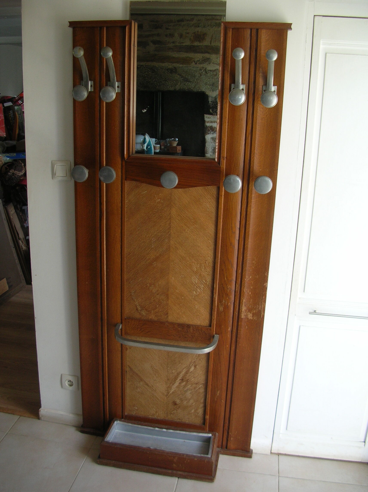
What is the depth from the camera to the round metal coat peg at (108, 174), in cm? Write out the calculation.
Opposite edges: (107, 166), (107, 183)
Actual size across the line of sight ≈ 7.1 cm
Size in pixels = 183 - 166 = 17 px
Focal length ≈ 500 px
Distance from the camera = focal length · actual size / size in pixels = 500 · 7.1 / 17 = 208.8 cm
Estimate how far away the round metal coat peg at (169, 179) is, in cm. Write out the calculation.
Opposite edges: (160, 179), (178, 179)
Actual size across the line of sight ≈ 7.2 cm
Size in pixels = 178 - 160 = 18 px
Distance from the camera = focal length · actual size / size in pixels = 500 · 7.2 / 18 = 200.0 cm
